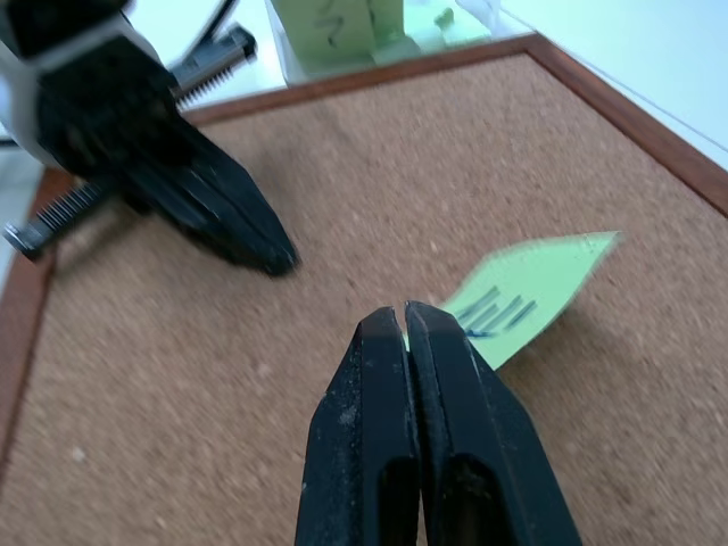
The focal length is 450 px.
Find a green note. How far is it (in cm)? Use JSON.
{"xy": [327, 31], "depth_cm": 26.9}
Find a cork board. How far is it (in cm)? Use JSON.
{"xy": [183, 366], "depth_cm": 14.7}
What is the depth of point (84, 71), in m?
0.16
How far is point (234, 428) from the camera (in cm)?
13.3
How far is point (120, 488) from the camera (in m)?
0.12
